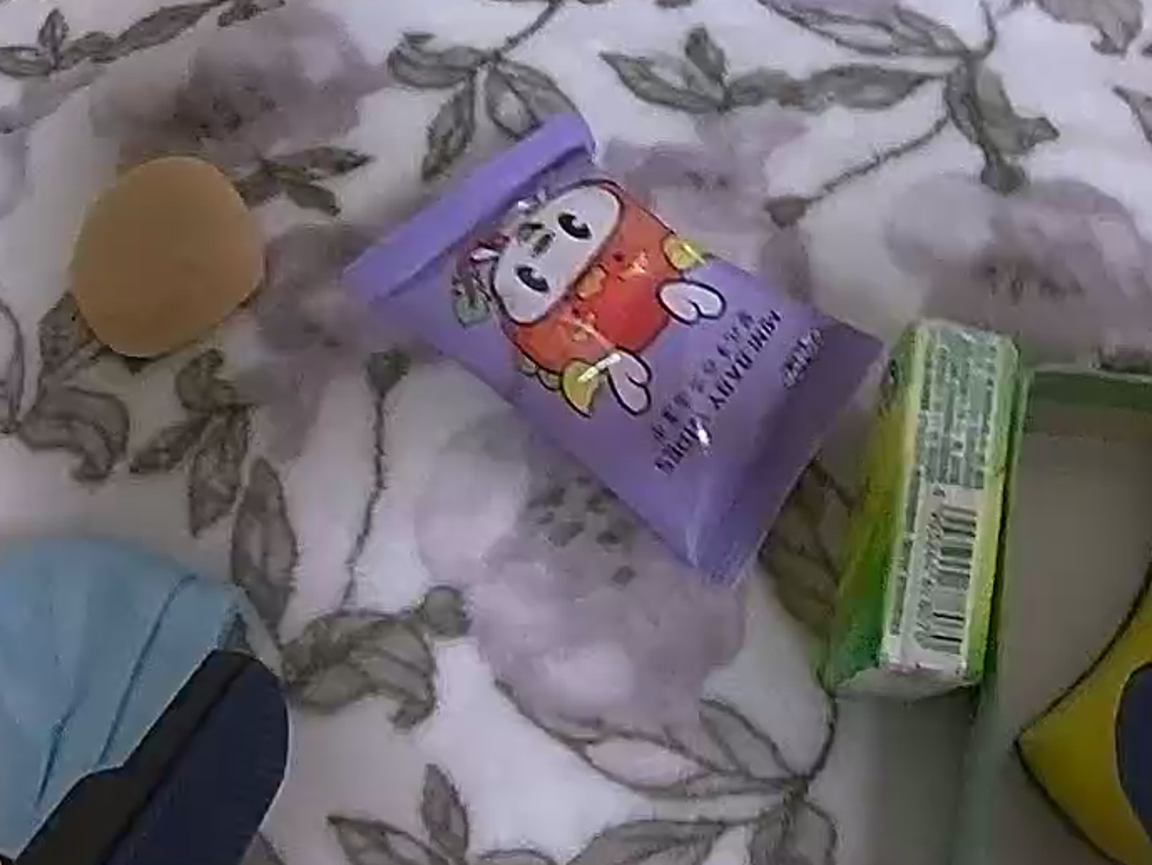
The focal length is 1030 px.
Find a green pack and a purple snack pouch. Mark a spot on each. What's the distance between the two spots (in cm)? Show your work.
Green pack: at (925, 516), depth ≈ 17.1 cm
Purple snack pouch: at (606, 348), depth ≈ 20.7 cm
Difference in the image plane ≈ 6.4 cm
Depth difference = 20.7 − 17.1 = 3.6 cm
Distance = √(difference in the image plane² + depth difference²) = √(6.4² + 3.6²) = 7.3 cm
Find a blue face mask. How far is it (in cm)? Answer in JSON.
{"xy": [62, 683], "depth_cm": 17.4}
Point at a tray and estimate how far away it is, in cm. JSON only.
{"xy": [977, 837], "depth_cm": 16.8}
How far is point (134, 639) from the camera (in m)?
0.181
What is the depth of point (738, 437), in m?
0.209
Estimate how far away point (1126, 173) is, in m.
0.257
